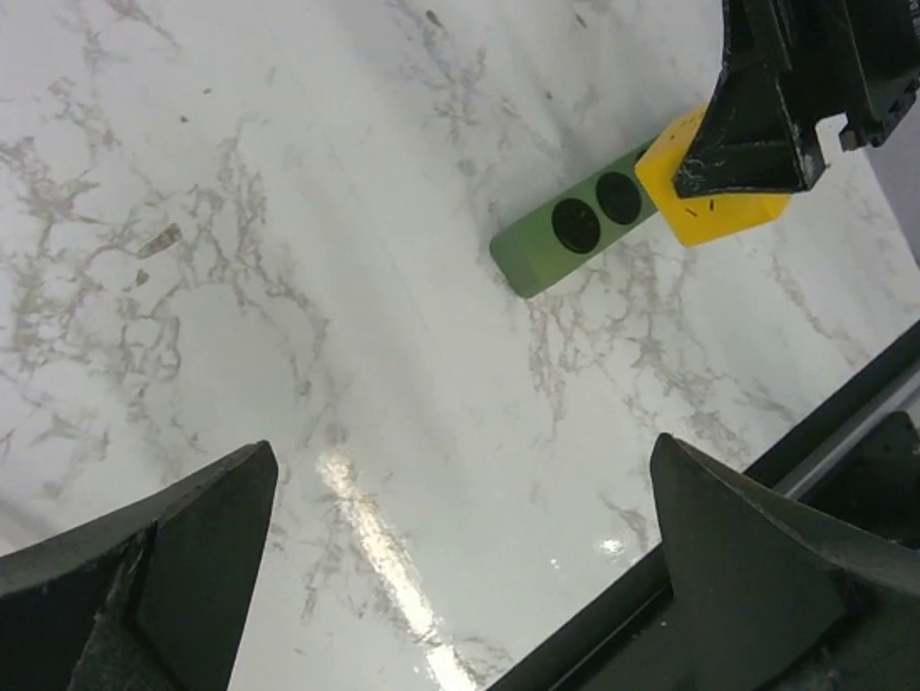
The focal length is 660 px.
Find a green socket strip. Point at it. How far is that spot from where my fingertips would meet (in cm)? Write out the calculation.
Where the fingertips would meet: pixel (461, 456), depth ≈ 14.9 cm
Green socket strip: pixel (547, 245), depth ≈ 40.8 cm
Ahead = object depth − fingertip depth = 40.8 − 14.9 = 25.9 cm
Right of the fingertips ≈ 5.0 cm
Down from the fingertips ≈ -9.8 cm
Distance = √(ahead² + right² + down²) = √(25.9² + 5.0² + (-9.8)²) = 28.1 cm
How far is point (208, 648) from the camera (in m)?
0.111
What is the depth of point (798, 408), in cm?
52.8
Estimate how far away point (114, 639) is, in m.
0.083
